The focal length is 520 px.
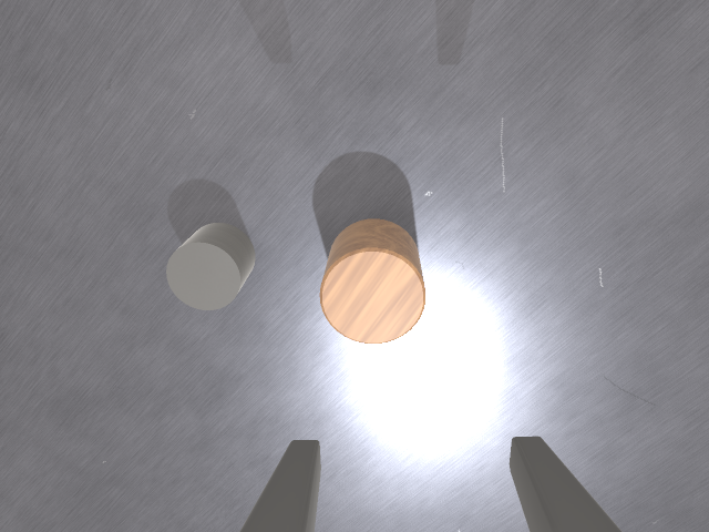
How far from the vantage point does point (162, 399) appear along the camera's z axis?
0.263 meters

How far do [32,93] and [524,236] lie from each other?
8.23 inches

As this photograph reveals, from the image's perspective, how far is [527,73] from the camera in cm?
19.7

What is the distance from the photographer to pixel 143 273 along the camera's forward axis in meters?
0.238

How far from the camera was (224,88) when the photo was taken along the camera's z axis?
206mm

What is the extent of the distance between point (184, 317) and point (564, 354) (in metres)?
0.180

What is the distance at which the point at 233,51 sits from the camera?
20.1cm

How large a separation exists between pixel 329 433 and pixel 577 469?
132mm

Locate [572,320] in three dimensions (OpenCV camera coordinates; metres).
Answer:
(0.101, 0.025, 0.236)

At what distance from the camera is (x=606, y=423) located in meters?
0.256

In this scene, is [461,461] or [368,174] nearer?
[368,174]

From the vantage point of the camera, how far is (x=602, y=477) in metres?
0.269

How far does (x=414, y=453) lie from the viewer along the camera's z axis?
0.883 feet

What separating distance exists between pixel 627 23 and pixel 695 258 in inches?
4.13

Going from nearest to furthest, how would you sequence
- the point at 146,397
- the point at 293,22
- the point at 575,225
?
1. the point at 293,22
2. the point at 575,225
3. the point at 146,397

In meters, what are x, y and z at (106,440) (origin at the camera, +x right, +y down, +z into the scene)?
(-0.128, 0.091, 0.275)

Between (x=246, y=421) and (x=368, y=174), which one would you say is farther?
(x=246, y=421)
